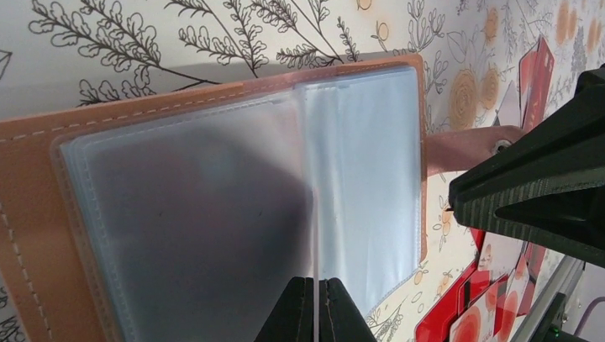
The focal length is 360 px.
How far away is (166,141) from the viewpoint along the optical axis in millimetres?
83

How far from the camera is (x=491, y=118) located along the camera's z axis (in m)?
0.242

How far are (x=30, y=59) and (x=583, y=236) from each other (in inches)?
7.74

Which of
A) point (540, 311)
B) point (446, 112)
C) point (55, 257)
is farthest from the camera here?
point (540, 311)

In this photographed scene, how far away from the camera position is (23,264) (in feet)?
0.231

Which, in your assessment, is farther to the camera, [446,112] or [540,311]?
[540,311]

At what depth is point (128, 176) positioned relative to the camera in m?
0.078

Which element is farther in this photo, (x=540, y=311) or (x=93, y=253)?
(x=540, y=311)

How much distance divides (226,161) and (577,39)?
450 millimetres

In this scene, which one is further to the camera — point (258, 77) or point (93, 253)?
point (258, 77)

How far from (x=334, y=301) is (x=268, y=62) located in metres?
0.070

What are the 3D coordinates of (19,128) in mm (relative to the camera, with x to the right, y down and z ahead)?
(-52, -8, 67)

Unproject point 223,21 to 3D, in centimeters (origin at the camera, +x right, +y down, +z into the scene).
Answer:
(-2.1, -4.0, 9.7)

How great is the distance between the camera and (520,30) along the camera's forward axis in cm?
25.4

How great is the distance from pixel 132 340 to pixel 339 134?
0.083 meters

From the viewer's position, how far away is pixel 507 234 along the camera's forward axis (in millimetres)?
157

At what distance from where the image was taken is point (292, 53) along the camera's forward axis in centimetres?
11.5

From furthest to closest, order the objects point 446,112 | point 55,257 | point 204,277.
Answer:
1. point 446,112
2. point 204,277
3. point 55,257

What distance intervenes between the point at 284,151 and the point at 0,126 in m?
0.065

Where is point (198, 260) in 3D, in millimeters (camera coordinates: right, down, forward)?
(-26, 22, 92)

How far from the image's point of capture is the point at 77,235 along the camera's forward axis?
0.074 m

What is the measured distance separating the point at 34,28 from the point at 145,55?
21mm

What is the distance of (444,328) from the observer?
242mm
